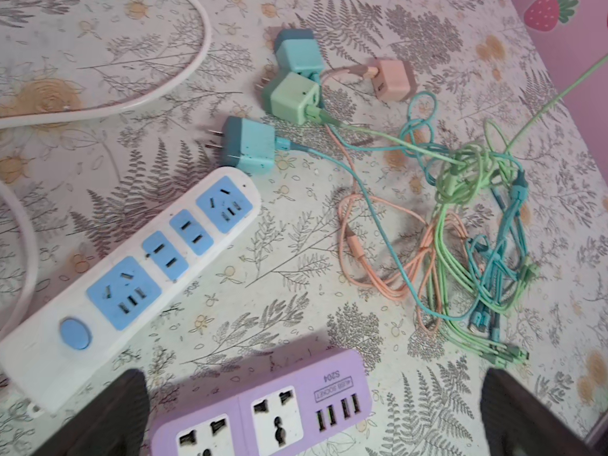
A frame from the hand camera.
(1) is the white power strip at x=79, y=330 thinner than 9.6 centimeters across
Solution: Yes
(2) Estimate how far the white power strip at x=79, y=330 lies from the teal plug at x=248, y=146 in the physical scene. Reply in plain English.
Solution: The distance of the teal plug at x=248, y=146 from the white power strip at x=79, y=330 is about 16.8 centimeters.
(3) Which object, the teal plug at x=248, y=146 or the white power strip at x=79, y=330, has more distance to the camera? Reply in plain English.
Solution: Comparing the teal plug at x=248, y=146 with the white power strip at x=79, y=330, the object at greater depth is the teal plug.
